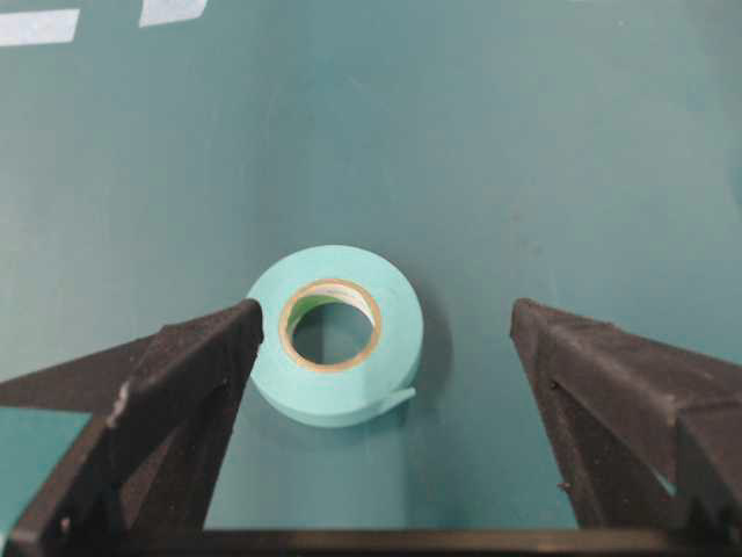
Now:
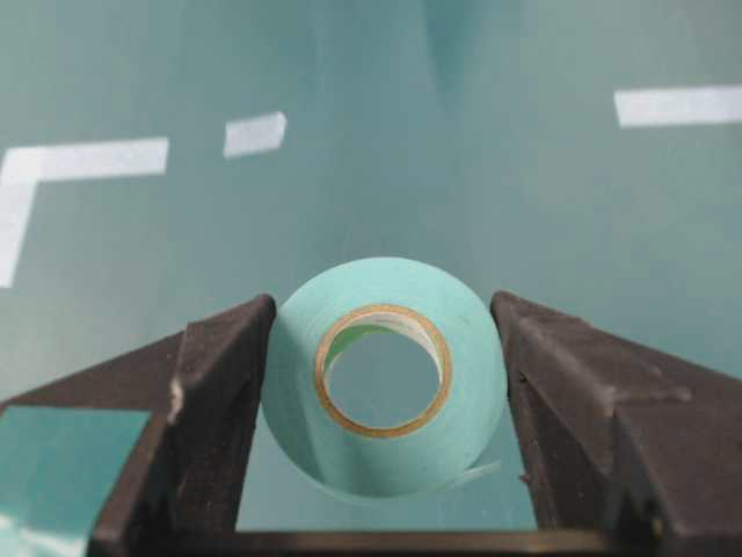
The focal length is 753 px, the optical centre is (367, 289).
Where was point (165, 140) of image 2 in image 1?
[75, 11]
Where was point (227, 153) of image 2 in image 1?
[143, 24]
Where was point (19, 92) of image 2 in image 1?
out of view
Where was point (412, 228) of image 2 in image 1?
[343, 99]
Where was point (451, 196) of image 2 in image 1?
[387, 68]
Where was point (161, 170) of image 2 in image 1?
[69, 39]
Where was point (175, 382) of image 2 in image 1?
on the gripper
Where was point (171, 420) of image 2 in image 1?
on the gripper
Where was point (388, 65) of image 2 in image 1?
out of view
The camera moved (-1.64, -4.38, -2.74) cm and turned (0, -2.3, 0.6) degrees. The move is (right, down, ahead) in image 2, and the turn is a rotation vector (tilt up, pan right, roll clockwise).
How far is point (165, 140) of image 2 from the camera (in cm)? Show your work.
Same point in image 1: (75, 11)
Lens distortion: small
Corrected for the turn = (75, 11) rotated by (0, 2.3, -0.6) degrees = (106, 18)
Disparity in y = 18 - 140 = -122 px
Pixels from centre = 18 - 289 = -271 px
Depth = (focal length × move down - pixels from centre × move ahead) / disparity = (753 × (-4.38) - (-271) × (-2.74)) / (-122) = (-3298.14 - 742.54) / (-122) = -4040.68 / (-122) = 33.1 cm
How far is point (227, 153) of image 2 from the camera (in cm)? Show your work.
Same point in image 1: (143, 24)
Lens distortion: small
Corrected for the turn = (143, 24) rotated by (0, 2.3, -0.6) degrees = (173, 29)
Disparity in y = 29 - 153 = -124 px
Pixels from centre = 29 - 289 = -260 px
Depth = (focal length × move down - pixels from centre × move ahead) / disparity = (753 × (-4.38) - (-260) × (-2.74)) / (-124) = (-3298.14 - 712.4) / (-124) = -4010.54 / (-124) = 32.3 cm
